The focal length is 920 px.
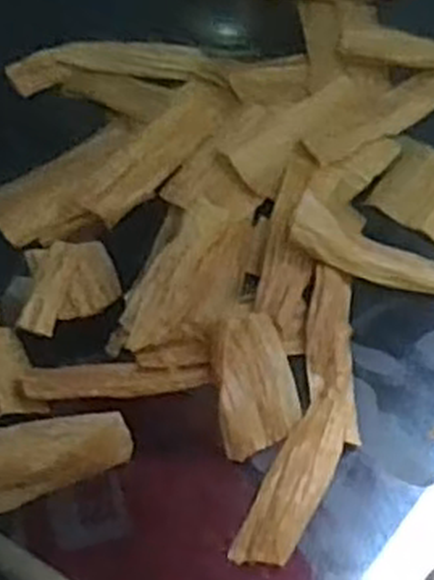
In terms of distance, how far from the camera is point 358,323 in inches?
15.46

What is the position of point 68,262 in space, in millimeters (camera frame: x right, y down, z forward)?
(-64, -12, 399)

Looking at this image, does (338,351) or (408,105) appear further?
(408,105)

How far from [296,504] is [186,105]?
0.661ft

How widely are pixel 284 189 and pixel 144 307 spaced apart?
86 mm

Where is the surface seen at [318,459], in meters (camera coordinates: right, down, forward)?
(0.038, 0.064, 0.344)

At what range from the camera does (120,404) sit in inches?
14.39

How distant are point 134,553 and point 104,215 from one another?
248mm

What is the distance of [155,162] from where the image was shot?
16.84 inches

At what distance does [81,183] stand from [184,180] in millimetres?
47

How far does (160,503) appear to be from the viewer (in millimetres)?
566

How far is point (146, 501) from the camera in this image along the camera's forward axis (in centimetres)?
56.8

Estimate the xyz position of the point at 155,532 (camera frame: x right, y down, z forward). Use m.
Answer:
(-0.038, 0.152, 0.563)

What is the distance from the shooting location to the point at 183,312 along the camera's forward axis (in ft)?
1.260

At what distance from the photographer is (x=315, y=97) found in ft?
1.476

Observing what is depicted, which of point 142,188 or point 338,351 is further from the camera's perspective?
point 142,188

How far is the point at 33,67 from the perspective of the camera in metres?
0.462

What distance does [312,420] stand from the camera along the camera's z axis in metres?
0.352

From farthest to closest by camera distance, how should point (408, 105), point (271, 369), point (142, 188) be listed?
point (408, 105) → point (142, 188) → point (271, 369)

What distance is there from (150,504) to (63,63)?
268mm

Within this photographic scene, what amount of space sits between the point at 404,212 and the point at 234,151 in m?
0.083

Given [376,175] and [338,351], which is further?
[376,175]

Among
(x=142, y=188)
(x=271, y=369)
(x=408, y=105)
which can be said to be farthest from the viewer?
(x=408, y=105)
